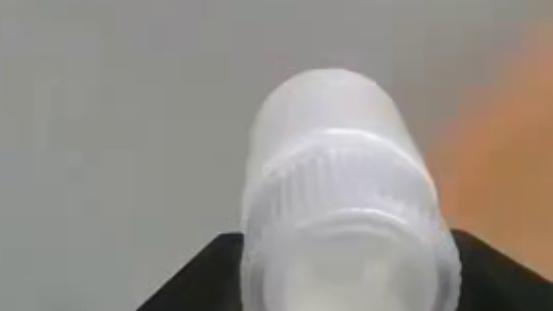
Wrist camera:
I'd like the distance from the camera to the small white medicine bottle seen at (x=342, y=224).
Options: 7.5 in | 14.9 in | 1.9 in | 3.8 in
3.8 in
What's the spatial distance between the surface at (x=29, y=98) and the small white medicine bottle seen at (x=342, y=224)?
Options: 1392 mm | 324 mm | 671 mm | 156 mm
324 mm
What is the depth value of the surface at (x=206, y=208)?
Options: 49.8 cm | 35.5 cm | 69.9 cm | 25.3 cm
35.5 cm
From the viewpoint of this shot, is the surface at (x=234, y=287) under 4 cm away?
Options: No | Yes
No
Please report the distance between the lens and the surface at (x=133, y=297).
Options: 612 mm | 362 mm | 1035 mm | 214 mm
362 mm
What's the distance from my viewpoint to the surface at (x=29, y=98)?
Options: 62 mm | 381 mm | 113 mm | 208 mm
381 mm
